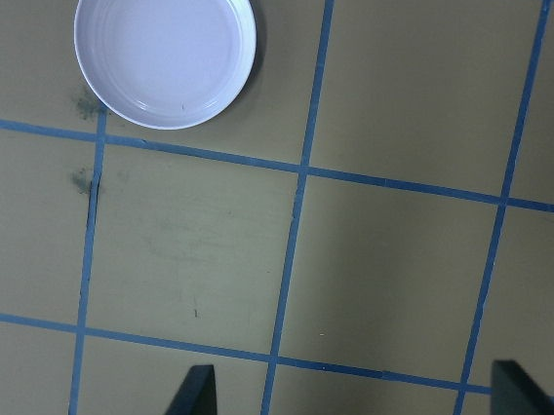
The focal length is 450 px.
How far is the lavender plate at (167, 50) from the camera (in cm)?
48.8
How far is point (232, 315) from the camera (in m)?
0.555
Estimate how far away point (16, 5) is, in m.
0.510
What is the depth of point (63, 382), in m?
0.565
